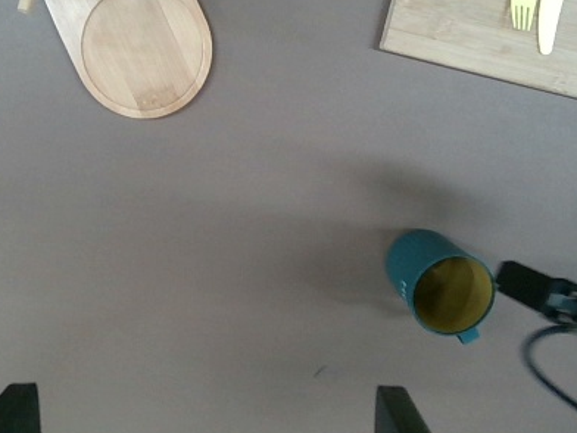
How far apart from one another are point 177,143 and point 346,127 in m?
0.177

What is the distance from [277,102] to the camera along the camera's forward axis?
0.586 m

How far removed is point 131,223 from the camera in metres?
0.600

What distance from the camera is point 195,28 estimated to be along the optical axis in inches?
21.64

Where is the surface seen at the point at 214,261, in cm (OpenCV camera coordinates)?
(-8.2, 4.9, 62.0)

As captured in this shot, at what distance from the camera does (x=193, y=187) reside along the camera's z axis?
23.53 inches

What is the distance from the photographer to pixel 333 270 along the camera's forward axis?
636 millimetres

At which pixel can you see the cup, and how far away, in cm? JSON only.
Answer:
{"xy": [443, 286], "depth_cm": 62.3}

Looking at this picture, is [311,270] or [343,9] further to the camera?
[311,270]

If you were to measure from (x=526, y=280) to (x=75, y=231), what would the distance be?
0.441 m

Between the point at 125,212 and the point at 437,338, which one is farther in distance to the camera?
the point at 437,338

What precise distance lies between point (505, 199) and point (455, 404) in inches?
9.78

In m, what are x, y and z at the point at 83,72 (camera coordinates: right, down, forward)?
(-0.204, -0.142, 0.548)

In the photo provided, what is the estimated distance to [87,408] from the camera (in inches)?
25.46

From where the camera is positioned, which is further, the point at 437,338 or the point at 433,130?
the point at 437,338

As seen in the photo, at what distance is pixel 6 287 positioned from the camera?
23.73 inches

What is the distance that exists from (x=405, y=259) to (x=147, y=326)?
0.288 m

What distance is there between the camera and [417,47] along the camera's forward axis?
0.572 m
